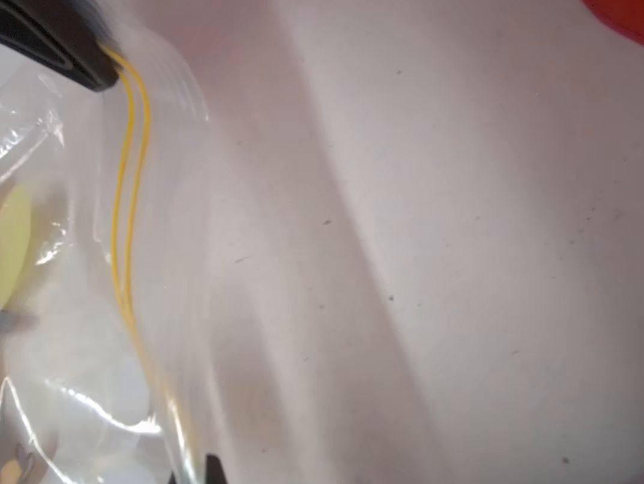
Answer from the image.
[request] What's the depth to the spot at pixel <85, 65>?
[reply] The depth is 11.8 cm.
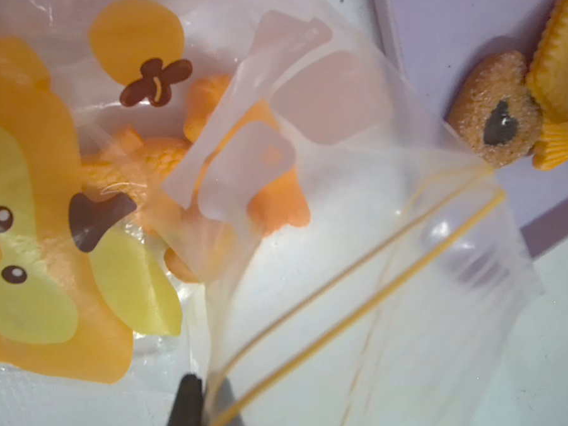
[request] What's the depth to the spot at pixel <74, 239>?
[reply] The depth is 12.5 cm.
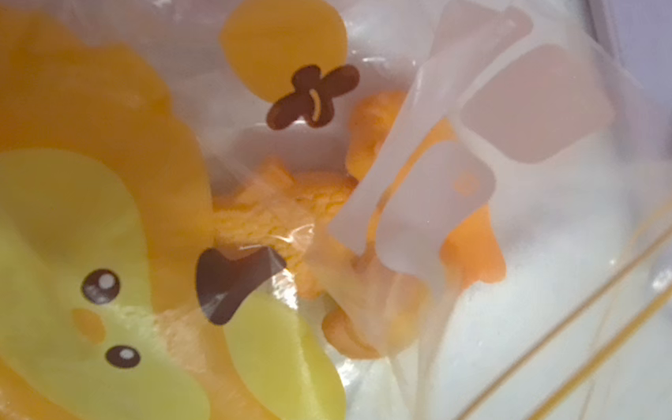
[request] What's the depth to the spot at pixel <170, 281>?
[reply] The depth is 13.2 cm.
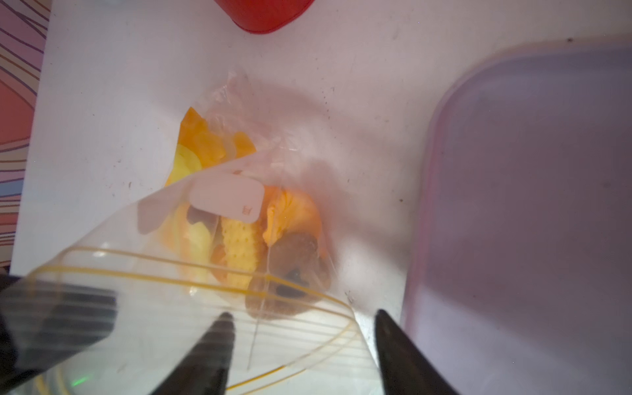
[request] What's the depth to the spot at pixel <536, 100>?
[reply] The depth is 11.3 cm.
